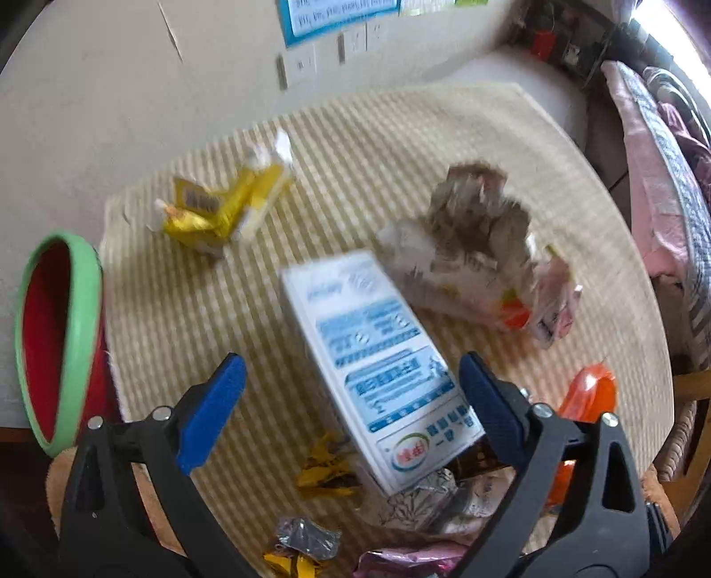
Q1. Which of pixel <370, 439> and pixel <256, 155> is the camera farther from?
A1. pixel <256, 155>

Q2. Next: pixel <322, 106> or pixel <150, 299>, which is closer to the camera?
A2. pixel <150, 299>

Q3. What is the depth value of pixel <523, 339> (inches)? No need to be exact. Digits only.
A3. 6

